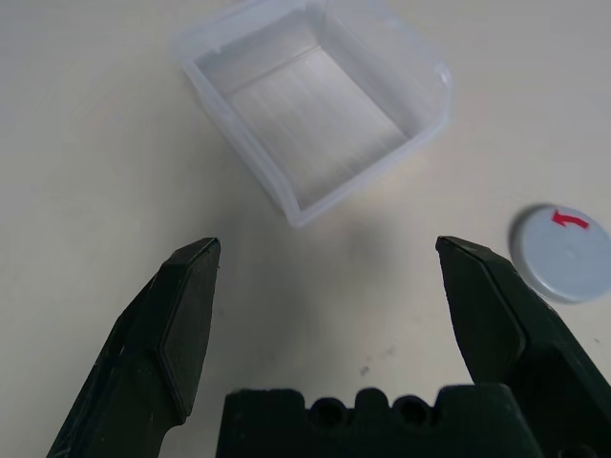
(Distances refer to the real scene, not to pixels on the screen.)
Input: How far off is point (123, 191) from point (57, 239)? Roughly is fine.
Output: Around 4 cm
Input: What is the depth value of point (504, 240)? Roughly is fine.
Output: Around 20 cm
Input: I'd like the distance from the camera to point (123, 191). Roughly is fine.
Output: Around 20 cm
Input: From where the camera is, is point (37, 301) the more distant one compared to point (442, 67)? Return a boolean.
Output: False
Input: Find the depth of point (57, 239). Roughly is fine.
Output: Around 19 cm
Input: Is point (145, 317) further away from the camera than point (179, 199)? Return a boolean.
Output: False
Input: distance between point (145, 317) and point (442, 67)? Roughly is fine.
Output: Around 24 cm
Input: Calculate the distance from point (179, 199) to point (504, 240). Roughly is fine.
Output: Around 18 cm
